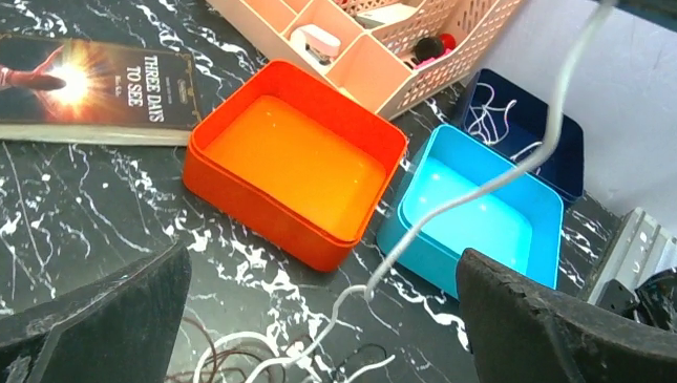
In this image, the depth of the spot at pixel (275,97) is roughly 56 cm.
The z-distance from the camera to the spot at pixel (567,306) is 10 cm.
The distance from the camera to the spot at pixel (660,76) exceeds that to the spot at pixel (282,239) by 19 cm.
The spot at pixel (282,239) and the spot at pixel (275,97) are 21 cm apart.
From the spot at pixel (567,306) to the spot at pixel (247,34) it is 60 cm.
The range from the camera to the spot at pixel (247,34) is 61 cm.
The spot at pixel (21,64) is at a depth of 44 cm.
